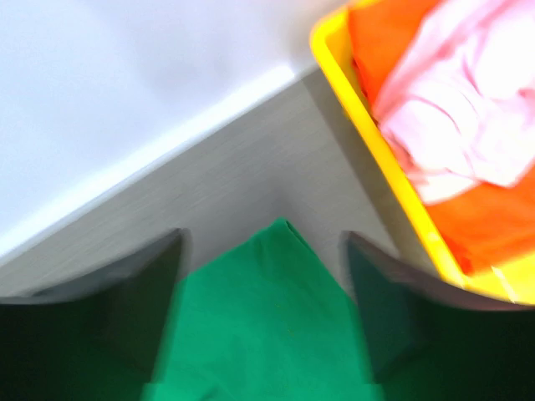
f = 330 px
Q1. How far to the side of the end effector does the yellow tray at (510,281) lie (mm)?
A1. 193 mm to the right

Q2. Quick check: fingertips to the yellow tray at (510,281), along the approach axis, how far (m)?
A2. 0.033 m

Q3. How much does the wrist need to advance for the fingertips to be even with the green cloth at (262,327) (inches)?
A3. 0.8 in

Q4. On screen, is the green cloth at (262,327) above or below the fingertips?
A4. below

